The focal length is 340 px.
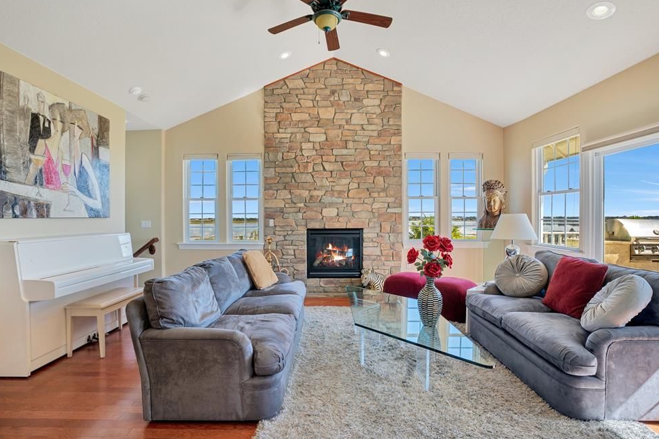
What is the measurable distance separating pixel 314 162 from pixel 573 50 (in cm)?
347

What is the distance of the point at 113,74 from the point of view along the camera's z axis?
3.63 m

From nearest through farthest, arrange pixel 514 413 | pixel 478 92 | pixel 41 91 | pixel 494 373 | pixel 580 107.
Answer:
pixel 514 413 < pixel 494 373 < pixel 41 91 < pixel 580 107 < pixel 478 92

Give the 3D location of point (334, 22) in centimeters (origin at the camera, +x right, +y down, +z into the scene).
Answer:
(4, -163, 283)

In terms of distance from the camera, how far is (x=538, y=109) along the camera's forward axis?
4.63 m

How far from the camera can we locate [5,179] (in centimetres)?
274

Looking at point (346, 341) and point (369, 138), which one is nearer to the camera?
point (346, 341)

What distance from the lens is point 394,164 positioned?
546 centimetres

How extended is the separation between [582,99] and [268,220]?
4409 millimetres

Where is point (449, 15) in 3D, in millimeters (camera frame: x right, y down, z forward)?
(1197, -2037, 3412)

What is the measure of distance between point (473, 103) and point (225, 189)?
13.4 ft

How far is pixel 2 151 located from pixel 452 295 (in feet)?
14.3

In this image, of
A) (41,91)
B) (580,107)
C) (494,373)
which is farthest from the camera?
(580,107)

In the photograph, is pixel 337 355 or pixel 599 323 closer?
pixel 599 323

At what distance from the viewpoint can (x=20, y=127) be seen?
9.42ft

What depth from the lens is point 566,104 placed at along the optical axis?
13.6 feet

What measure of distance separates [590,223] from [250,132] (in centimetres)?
479

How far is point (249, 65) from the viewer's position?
15.1 feet

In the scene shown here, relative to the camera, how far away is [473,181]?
5560 millimetres

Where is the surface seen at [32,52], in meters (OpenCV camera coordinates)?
(-2.58, -1.45, 2.97)

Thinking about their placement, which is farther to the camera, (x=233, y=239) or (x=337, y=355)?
(x=233, y=239)

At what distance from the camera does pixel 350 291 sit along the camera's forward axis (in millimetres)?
3555

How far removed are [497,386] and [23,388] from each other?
11.1 feet
